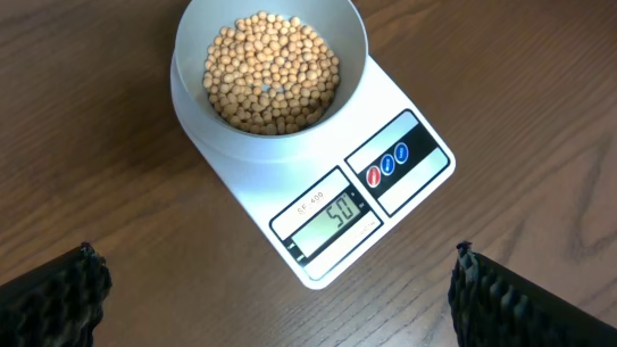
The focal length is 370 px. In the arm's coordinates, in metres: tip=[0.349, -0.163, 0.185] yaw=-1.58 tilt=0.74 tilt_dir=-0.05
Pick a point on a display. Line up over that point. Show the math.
Display: pixel (339, 214)
Spot straight below the gripper: (272, 257)
Error right in the picture: about 0.048 m
Error up in the picture: about 0.031 m
Picture right, in the arm's axes = (cos(yaw), sin(yaw)) = (cos(-1.58), sin(-1.58)) = (-0.009, -1.000)
Picture up, in the arm's axes = (-sin(yaw), cos(yaw)) = (1.000, -0.009)
Move = error right * picture right + error up * picture up = 0.048 * (-0.009, -1.000) + 0.031 * (1.000, -0.009) = (0.031, -0.048) m
New position = tip + move = (0.349, -0.163) + (0.031, -0.048) = (0.380, -0.211) m
Distance to move = sqrt(0.031^2 + (-0.048)^2) = 0.057 m
Lined up before the move (within 0.02 m)? 0.057 >= 0.02, so no
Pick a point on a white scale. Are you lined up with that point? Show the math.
White scale: pixel (328, 183)
Spot straight below the gripper: (272, 257)
Error right in the picture: about 0.041 m
Error up in the picture: about 0.053 m
Picture right, in the arm's axes = (cos(yaw), sin(yaw)) = (cos(-1.58), sin(-1.58)) = (-0.009, -1.000)
Picture up, in the arm's axes = (-sin(yaw), cos(yaw)) = (1.000, -0.009)
Move = error right * picture right + error up * picture up = 0.041 * (-0.009, -1.000) + 0.053 * (1.000, -0.009) = (0.053, -0.041) m
New position = tip + move = (0.349, -0.163) + (0.053, -0.041) = (0.402, -0.204) m
Distance to move = sqrt(0.053^2 + (-0.041)^2) = 0.067 m
Lined up (within 0.02 m)? 0.067 >= 0.02, so no
